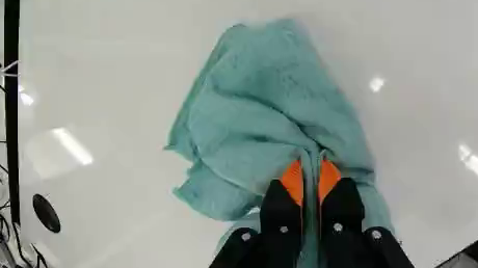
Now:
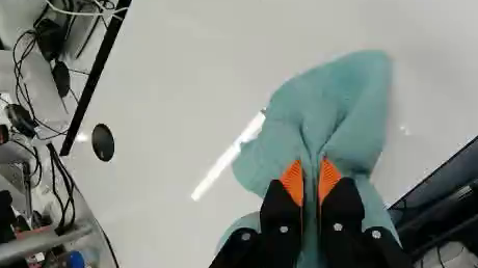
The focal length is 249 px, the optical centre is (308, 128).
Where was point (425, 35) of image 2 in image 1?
[392, 114]
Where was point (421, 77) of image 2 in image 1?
[392, 169]
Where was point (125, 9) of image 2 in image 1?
[15, 64]
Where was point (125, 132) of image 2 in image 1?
[63, 206]
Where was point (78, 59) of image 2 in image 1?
out of view
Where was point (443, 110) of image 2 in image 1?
[425, 211]
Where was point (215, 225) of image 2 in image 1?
out of view
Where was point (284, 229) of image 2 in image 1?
on the gripper
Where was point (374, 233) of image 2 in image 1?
on the gripper
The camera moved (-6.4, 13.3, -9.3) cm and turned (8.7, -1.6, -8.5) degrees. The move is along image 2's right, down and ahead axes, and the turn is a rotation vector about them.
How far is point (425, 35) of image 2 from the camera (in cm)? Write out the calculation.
Match in image 1: (392, 114)
Lens distortion: small
Corrected for the turn = (392, 114) rotated by (-8.7, 1.6, 8.5) degrees = (399, 165)
Disparity in y = 165 − 35 = 130 px
Pixels from centre = 165 − 128 = 37 px
Depth = (focal length × move down − pixels from centre × move ahead) ÷ disparity = (249 × 13.3 − 37 × (-9.3)) ÷ 130 = (3311.7 − (-344.1)) ÷ 130 = 3655.8 ÷ 130 = 28.1 cm
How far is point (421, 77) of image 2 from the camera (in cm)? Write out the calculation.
Match in image 1: (392, 169)
Lens distortion: small
Corrected for the turn = (392, 169) rotated by (-8.7, 1.6, 8.5) degrees = (393, 223)
Disparity in y = 223 − 77 = 146 px
Pixels from centre = 223 − 128 = 95 px
Depth = (focal length × move down − pixels from centre × move ahead) ÷ disparity = (249 × 13.3 − 95 × (-9.3)) ÷ 146 = (3311.7 − (-883.5)) ÷ 146 = 4195.2 ÷ 146 = 28.7 cm
